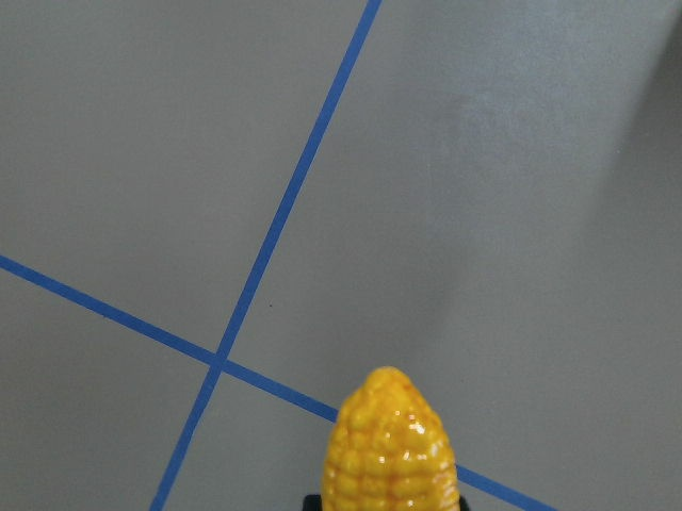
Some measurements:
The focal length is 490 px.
Find the depth of the spot at (521,347).
Maybe 362 millimetres.
Estimate the camera's range to the spot at (244,99).
Around 396 millimetres.
Can you tell how far the spot at (151,362) is from the camera?
Its depth is about 392 millimetres.
What's the range from the camera to the spot at (535,144)?
The depth is 369 millimetres.
How much distance separates the camera from the spot at (183,192)?
The spot at (183,192) sits about 397 millimetres away.
Camera distance of the spot at (239,444)?
381 millimetres from the camera.
